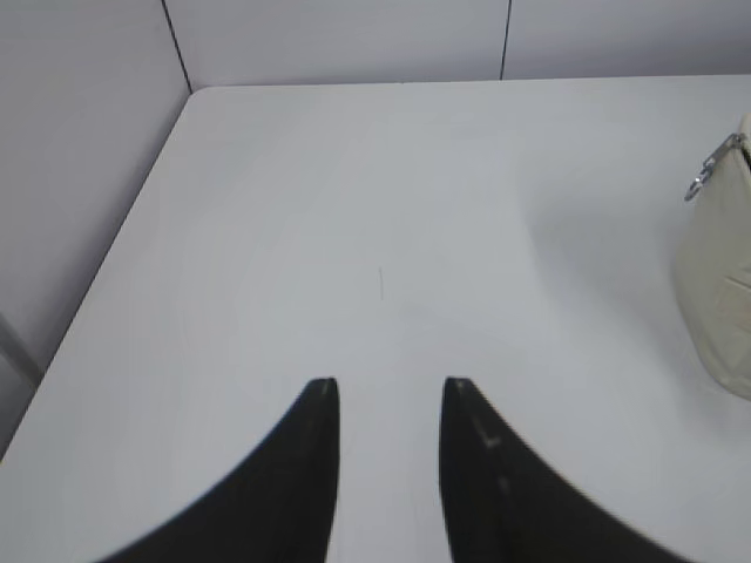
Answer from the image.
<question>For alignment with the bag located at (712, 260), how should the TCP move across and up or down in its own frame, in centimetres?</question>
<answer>right by 22.7, down by 7.0</answer>
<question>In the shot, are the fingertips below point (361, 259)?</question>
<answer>yes</answer>
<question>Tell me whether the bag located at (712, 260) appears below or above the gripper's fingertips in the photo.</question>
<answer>above</answer>
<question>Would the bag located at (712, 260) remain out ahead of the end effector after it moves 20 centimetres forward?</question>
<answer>yes</answer>
